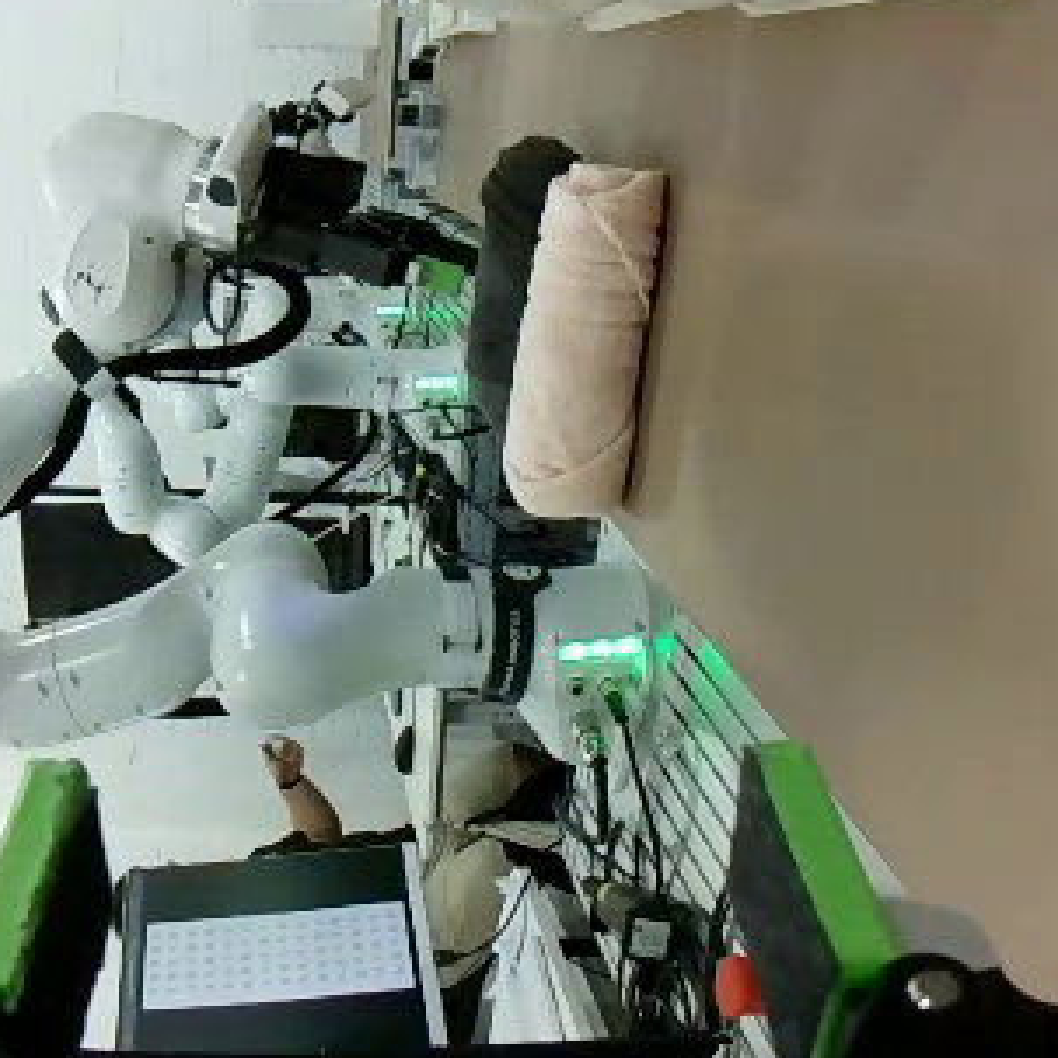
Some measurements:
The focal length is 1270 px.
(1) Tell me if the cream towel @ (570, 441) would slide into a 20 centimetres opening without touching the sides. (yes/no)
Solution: Yes
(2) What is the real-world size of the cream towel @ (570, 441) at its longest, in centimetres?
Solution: 21.0 centimetres
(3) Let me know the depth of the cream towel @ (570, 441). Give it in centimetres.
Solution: 75.7 centimetres
